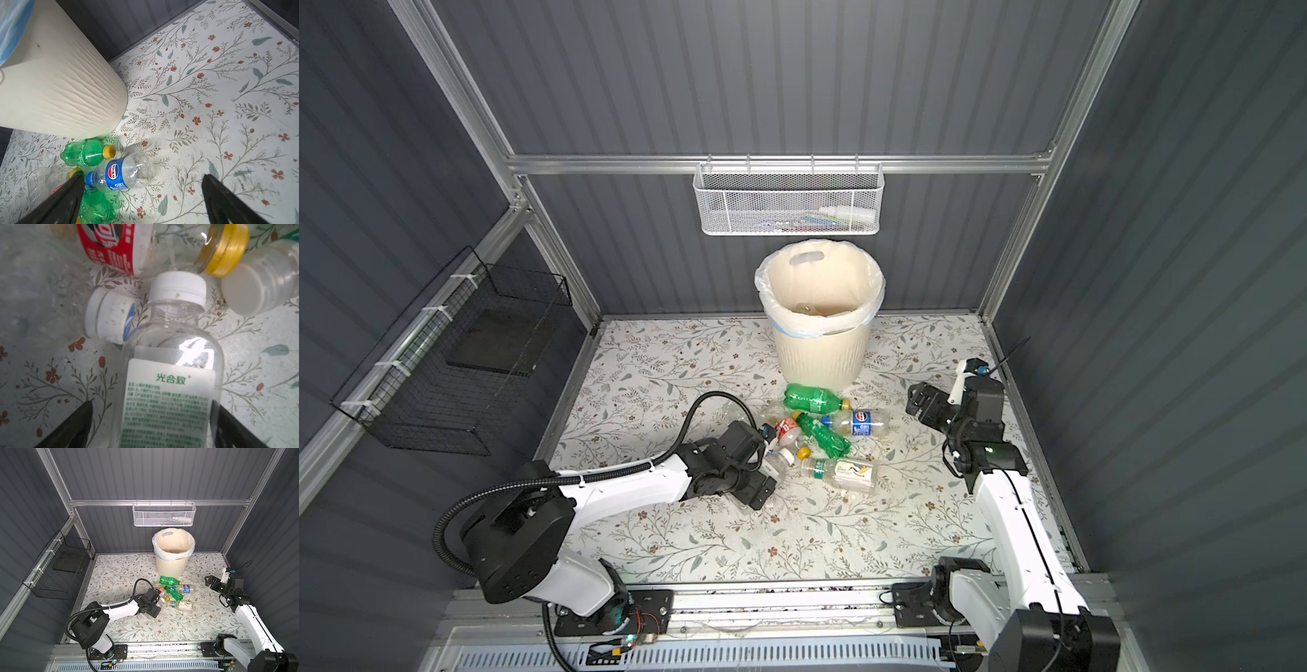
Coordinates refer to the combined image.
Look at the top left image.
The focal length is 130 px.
Of the crinkly blue-label bottle at (122,174) and pixel (25,182), the one farther from the camera is pixel (25,182).
Pixel (209,75) appears at a camera distance of 12 inches.
Comparing how far pixel (155,29) and pixel (258,96) are from the camera, the farther is pixel (155,29).
The crinkly blue-label bottle at (122,174) and pixel (200,103) are 8 inches apart.
As far as I can tell, pixel (201,154) is 10 inches from the camera.
The estimated depth of pixel (200,103) from the camera is 11 inches.
